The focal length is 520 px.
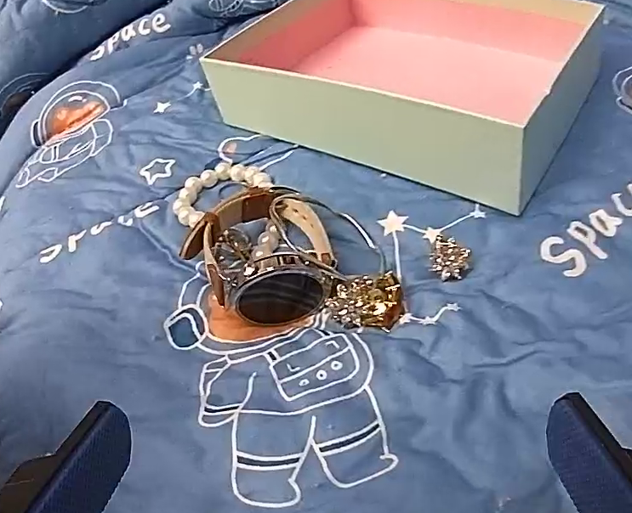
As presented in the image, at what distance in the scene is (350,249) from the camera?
231 millimetres

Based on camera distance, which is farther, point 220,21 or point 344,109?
point 220,21

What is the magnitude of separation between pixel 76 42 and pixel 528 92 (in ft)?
1.186

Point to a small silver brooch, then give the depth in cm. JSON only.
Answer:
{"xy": [446, 260], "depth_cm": 21.3}

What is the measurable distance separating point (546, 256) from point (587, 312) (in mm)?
32

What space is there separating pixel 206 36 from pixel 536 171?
309 mm

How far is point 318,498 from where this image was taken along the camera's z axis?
15.5cm

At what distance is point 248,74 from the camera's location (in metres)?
0.273

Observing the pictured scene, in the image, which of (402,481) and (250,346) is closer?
(402,481)

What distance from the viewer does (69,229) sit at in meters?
0.277

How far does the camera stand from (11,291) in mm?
249

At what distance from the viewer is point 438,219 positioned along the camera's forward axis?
0.231 m

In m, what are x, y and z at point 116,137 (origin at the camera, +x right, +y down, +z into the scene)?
(-0.134, -0.079, 0.326)

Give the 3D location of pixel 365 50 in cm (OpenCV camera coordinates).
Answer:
(3.5, -14.8, 35.5)

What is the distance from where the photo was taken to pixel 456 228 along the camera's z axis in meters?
0.225

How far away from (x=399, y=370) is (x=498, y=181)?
0.307ft

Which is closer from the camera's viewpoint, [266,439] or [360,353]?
[266,439]

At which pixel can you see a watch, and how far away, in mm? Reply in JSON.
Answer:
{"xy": [274, 288], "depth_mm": 204}

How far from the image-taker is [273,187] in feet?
0.804
